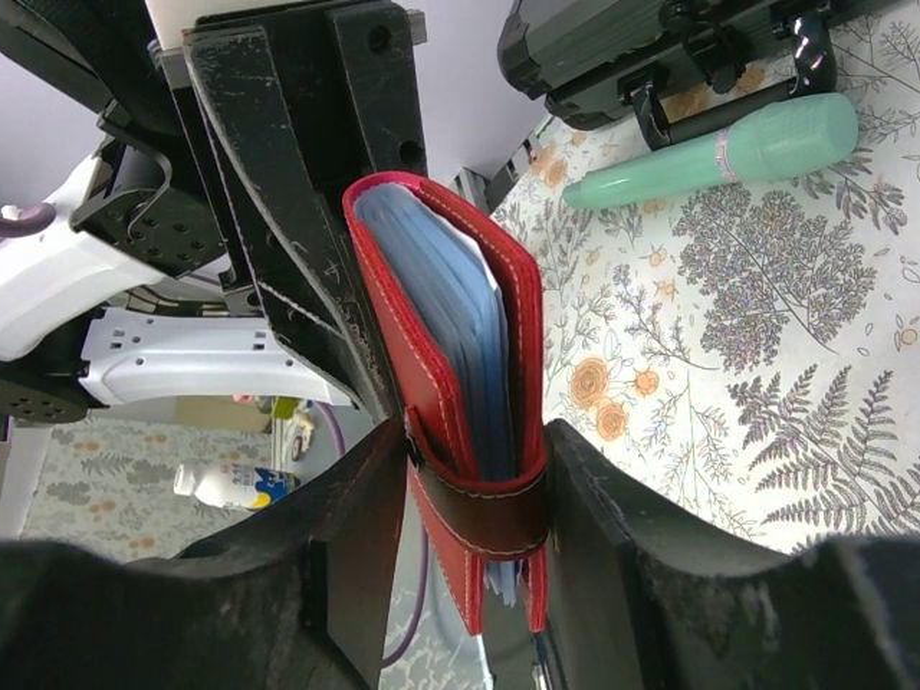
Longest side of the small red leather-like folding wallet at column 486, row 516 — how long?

11.8 cm.

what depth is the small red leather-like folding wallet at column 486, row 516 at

12.2 cm.

